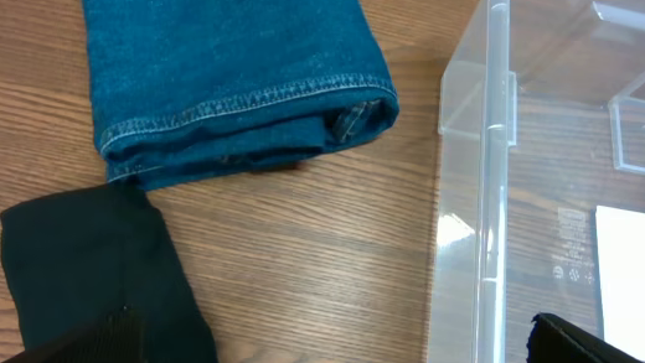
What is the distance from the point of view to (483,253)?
0.626 feet

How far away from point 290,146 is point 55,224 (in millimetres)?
162

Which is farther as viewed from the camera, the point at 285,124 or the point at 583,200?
the point at 583,200

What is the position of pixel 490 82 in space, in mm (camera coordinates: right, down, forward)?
(94, -55, 221)

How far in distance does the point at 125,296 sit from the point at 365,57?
0.226 meters

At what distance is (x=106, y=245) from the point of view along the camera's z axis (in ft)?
0.874

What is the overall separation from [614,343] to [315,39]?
333 mm

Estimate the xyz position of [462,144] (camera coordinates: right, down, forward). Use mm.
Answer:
(102, -27, 291)

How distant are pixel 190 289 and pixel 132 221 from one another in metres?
0.061

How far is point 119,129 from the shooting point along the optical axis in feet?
0.815

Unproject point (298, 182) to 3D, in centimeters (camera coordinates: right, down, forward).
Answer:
(-1.9, 0.1, 32.7)

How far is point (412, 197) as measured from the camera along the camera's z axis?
33.3 cm

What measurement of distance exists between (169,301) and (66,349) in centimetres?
20.5

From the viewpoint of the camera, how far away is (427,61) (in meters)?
0.377

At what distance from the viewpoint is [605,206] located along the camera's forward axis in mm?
348

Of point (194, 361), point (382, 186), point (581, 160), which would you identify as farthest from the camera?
point (581, 160)

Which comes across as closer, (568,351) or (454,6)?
(568,351)

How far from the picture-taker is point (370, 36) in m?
0.302

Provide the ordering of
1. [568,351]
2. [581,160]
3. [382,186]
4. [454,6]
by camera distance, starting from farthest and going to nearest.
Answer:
[454,6] → [581,160] → [382,186] → [568,351]

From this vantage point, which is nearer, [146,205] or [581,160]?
[146,205]

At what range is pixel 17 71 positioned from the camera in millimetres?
332

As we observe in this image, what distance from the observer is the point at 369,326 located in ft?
0.978

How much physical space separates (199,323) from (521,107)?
0.331 m
